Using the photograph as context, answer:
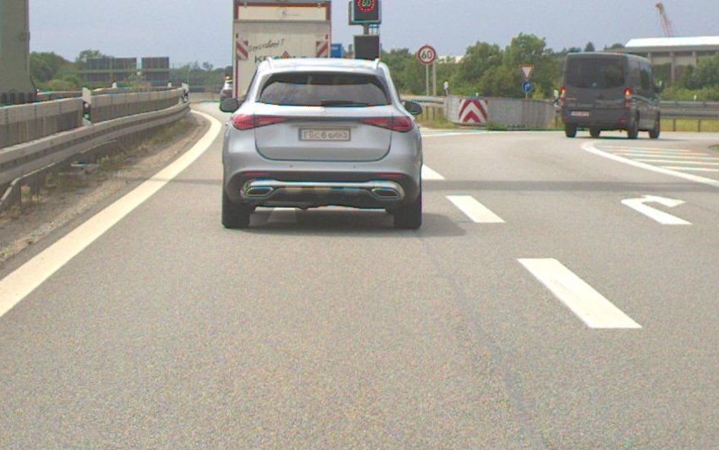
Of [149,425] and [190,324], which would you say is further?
[190,324]

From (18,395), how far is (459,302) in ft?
19.8

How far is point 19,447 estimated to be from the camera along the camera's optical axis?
11.5 meters

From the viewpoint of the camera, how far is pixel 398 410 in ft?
41.8

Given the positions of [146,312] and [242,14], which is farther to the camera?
[242,14]

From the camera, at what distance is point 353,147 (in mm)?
25623

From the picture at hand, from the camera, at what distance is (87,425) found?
12.2 meters

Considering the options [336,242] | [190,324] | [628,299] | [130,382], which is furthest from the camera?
[336,242]

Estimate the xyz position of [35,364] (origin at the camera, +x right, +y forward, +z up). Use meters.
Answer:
(-1.66, 14.71, -0.70)

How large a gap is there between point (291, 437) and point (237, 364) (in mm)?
3000

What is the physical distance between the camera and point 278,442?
11600 millimetres

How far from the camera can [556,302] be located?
18867 mm

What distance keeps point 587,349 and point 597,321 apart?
1.88 metres

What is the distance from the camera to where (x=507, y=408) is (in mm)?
12906

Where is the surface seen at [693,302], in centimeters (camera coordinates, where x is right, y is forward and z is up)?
(219, 1891, -51)

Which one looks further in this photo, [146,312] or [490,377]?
[146,312]

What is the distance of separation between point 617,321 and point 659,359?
2328 mm

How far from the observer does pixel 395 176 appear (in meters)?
25.6

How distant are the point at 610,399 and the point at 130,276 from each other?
26.6ft

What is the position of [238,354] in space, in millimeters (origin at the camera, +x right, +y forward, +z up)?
(-639, 15295, -684)

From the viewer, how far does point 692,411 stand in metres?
12.9

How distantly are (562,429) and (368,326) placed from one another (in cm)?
492

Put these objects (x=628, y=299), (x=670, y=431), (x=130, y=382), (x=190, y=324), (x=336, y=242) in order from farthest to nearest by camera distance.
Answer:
(x=336, y=242)
(x=628, y=299)
(x=190, y=324)
(x=130, y=382)
(x=670, y=431)
